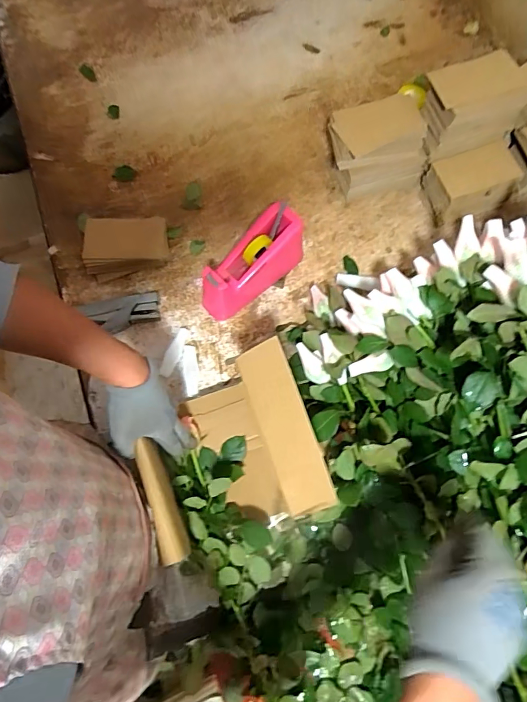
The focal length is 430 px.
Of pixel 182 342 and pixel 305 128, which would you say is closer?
pixel 182 342

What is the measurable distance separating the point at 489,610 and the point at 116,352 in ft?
1.378

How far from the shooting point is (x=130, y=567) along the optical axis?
0.454 m

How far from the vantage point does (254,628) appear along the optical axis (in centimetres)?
61.1

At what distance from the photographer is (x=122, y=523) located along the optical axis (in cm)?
44.9

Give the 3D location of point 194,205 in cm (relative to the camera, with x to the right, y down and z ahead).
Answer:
(-13.0, -27.5, 81.9)

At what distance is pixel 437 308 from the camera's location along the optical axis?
1.992 feet

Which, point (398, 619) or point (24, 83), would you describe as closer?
point (398, 619)

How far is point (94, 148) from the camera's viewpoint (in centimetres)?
84.1

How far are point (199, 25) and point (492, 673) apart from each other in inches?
43.86

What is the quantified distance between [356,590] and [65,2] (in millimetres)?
1236

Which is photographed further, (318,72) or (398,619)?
(318,72)

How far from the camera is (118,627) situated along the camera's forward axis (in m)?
0.465

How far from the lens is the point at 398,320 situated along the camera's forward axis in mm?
600

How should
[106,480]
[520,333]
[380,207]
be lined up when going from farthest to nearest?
[380,207] > [520,333] > [106,480]

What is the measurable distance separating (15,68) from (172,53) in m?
0.316

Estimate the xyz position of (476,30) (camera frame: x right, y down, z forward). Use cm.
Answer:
(45.5, -68.6, 92.7)

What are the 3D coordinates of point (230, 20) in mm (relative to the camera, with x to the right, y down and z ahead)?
(-70, -695, 913)

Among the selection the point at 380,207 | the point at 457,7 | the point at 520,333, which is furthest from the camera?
the point at 457,7

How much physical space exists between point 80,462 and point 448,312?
1.681 ft

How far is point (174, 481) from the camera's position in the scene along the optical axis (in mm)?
620

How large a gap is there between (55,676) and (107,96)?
3.114ft

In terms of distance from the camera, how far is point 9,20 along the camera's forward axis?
0.934 meters
